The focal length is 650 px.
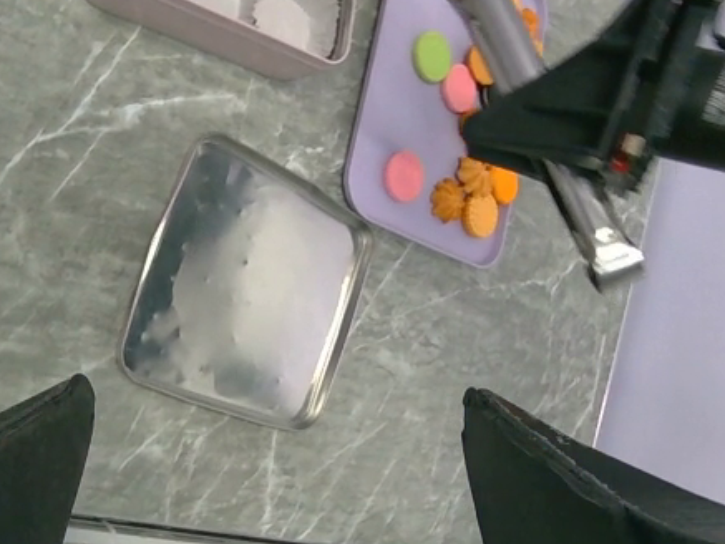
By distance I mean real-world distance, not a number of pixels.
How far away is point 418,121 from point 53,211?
0.340 metres

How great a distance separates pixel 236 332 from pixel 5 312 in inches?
6.52

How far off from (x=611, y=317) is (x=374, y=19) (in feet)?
1.700

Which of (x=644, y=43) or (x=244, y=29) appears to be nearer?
(x=644, y=43)

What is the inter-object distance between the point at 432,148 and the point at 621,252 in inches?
11.58

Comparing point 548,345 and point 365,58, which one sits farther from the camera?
point 548,345

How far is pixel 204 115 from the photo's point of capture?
464mm

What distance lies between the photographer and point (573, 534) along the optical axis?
90 millimetres

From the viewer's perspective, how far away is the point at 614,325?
0.887 m

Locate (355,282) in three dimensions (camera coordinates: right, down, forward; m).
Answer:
(-0.007, 0.010, 0.567)

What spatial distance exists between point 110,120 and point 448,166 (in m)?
0.331

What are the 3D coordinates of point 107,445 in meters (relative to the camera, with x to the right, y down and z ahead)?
(-0.173, 0.117, 0.418)

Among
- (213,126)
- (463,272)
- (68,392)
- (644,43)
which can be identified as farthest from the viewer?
(463,272)

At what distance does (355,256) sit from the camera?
56.6cm

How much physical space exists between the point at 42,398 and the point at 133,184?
33.1 cm

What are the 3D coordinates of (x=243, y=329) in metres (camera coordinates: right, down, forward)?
(-0.091, 0.044, 0.489)

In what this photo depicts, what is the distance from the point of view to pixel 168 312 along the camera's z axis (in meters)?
0.447

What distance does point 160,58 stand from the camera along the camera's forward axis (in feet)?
1.446

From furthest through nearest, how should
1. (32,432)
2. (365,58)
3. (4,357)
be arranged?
(365,58), (4,357), (32,432)

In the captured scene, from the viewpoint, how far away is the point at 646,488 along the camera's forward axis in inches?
3.56

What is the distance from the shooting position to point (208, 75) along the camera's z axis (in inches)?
18.35

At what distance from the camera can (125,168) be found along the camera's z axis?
425 millimetres

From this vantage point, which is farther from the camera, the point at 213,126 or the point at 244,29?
the point at 213,126
